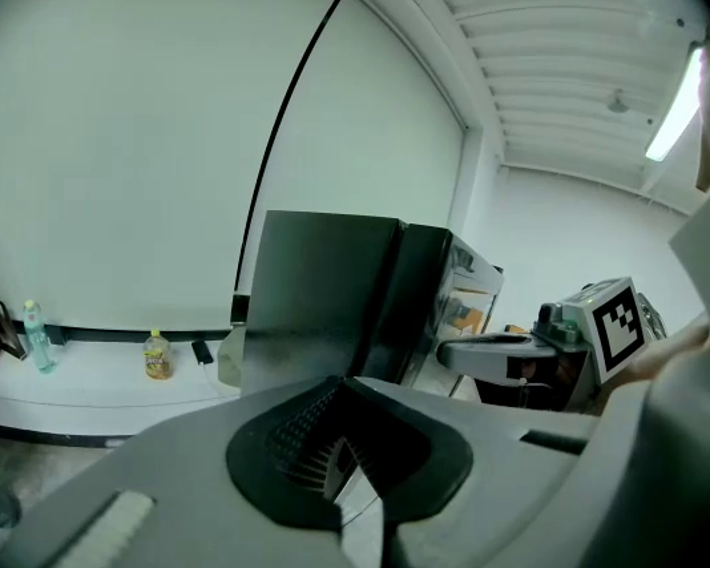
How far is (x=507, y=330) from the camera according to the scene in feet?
7.117

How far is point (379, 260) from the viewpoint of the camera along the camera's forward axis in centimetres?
16.5

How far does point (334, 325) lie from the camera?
0.201m

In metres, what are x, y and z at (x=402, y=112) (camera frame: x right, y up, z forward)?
(0.330, 1.140, 1.080)

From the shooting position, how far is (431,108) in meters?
1.251

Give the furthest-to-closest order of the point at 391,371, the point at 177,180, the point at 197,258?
the point at 197,258 > the point at 177,180 > the point at 391,371

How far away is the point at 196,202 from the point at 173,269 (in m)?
0.260

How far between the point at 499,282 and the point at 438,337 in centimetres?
28.0

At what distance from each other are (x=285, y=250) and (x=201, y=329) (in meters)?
0.716

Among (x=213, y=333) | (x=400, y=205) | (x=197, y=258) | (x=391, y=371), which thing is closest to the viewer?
(x=391, y=371)

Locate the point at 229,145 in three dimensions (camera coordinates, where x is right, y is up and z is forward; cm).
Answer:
(-46.1, 51.6, 57.5)

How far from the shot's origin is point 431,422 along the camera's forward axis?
2.55 inches

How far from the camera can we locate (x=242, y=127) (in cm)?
57.7

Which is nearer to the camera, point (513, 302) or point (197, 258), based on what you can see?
point (197, 258)

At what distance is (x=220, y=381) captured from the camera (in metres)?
0.641

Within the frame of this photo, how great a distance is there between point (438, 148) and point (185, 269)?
6.338ft

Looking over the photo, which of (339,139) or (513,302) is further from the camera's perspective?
(513,302)

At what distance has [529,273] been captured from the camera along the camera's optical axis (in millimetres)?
2104

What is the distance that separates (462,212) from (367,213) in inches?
46.31

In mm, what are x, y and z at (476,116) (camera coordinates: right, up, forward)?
(1225, 1639, 1469)

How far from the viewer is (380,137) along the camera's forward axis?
104.4 centimetres

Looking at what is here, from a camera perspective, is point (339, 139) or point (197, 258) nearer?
point (197, 258)

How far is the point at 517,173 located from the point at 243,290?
3.402m
